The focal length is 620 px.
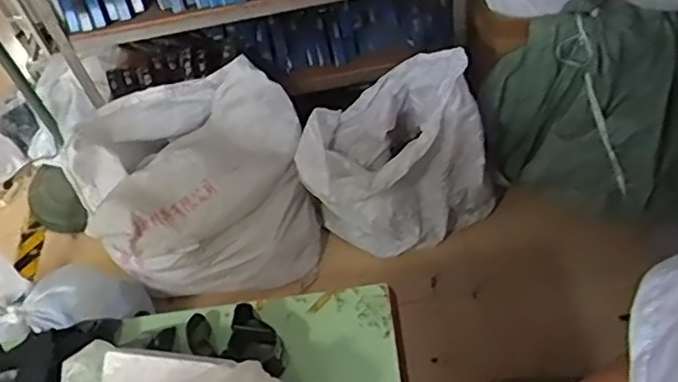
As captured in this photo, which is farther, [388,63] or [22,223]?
[22,223]

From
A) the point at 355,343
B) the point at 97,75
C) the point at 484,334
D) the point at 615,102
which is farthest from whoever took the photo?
the point at 97,75

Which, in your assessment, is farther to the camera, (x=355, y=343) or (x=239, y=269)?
(x=239, y=269)

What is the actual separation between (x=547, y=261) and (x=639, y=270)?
0.251 meters

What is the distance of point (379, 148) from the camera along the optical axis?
70.73 inches

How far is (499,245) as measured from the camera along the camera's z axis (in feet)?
6.098

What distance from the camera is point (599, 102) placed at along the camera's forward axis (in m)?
1.556

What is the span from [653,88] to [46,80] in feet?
6.345

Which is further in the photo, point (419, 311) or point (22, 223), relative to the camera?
point (22, 223)

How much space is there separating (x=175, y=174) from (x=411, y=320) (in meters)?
0.773

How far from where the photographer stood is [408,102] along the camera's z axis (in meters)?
1.724

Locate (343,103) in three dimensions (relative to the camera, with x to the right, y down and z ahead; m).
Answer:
(0.013, -0.280, 1.999)

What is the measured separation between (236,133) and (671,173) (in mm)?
1127

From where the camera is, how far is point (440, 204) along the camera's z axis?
1.837m

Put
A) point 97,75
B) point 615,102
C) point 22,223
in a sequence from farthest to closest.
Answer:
1. point 22,223
2. point 97,75
3. point 615,102

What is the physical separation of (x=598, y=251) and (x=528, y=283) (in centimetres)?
22.0

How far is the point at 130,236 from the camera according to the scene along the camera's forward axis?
1.586 metres

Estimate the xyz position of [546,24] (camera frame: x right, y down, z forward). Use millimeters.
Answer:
(519, -417, 1560)

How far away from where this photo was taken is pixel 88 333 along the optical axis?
101.6 centimetres

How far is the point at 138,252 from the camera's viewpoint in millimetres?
1619

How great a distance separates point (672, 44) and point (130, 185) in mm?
1394

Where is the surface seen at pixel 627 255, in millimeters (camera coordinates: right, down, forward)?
(826, 183, 1792)

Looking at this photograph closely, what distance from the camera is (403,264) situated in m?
1.880
